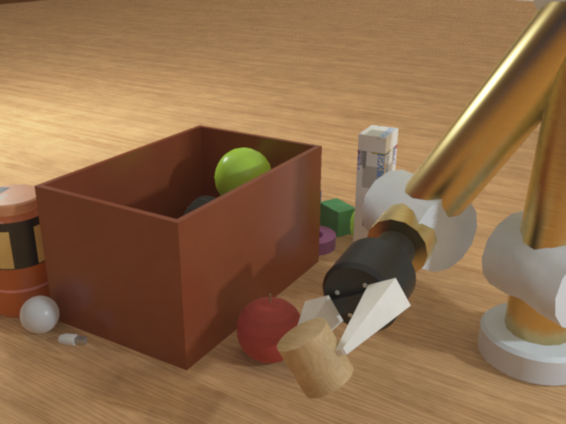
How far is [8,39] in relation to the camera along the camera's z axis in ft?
9.626

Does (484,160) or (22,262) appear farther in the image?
(22,262)

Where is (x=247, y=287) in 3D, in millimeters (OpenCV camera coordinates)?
(-41, 88, 790)

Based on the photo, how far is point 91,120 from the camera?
1663 mm

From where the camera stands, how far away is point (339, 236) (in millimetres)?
1027

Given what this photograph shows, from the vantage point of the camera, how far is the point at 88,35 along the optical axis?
304.8cm

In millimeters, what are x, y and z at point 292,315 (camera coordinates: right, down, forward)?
(10, 109, 706)

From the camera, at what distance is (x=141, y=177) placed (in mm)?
881

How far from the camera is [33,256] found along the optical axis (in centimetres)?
78.3

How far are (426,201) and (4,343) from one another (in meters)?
0.496

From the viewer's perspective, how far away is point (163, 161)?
91.5 centimetres

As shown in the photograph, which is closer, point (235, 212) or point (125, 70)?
point (235, 212)

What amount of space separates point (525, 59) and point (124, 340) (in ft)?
1.668

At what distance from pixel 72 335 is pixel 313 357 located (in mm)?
326

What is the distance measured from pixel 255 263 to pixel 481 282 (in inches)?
12.39

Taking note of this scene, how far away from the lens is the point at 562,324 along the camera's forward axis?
660 mm

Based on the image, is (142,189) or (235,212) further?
(142,189)
